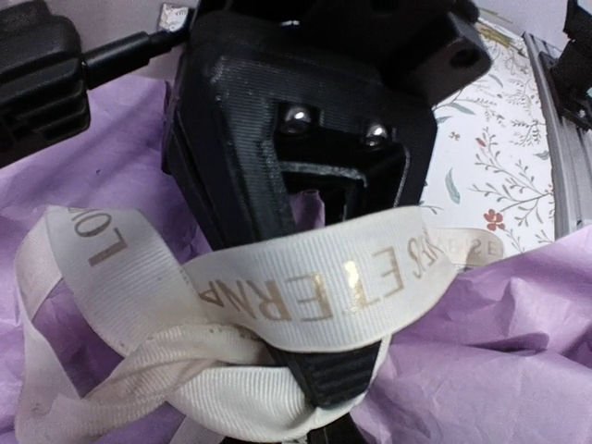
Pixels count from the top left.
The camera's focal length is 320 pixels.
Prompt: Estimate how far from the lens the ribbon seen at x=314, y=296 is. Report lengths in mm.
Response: 55 mm

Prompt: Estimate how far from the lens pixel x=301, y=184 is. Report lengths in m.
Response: 0.082 m

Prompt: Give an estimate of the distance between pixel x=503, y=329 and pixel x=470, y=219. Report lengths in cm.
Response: 13.0 cm

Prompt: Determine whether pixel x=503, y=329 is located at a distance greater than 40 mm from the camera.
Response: Yes

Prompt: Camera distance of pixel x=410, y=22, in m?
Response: 0.057 m

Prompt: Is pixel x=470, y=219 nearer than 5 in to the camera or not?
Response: No

